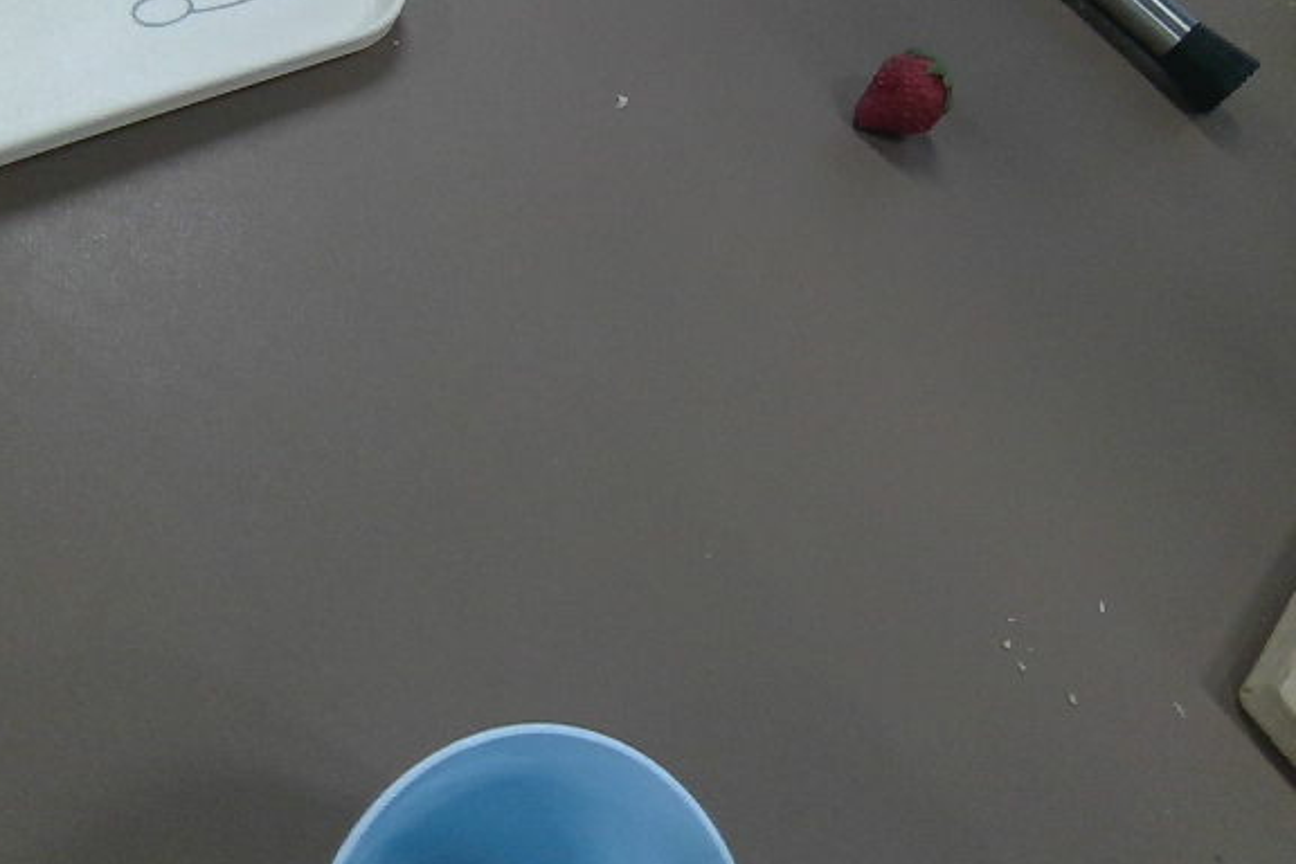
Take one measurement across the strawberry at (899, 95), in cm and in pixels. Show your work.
True span ≈ 3.0 cm
Edges: (872, 79), (937, 118)
Apparent span = √((937 - 872)² + (118 - 79)²) = 76 px
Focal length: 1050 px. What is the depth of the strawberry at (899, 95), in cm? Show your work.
Distance from the camera = focal length · true span / apparent span = 1050 · 3.0 / 76 = 41.4 cm
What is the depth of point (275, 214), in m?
0.31
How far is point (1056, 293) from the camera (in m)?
0.41
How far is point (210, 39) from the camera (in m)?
0.33
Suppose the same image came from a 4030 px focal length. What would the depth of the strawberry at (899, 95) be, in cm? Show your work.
Distance from the camera = focal length · true span / apparent span = 4030 · 3.0 / 76 = 159.1 cm
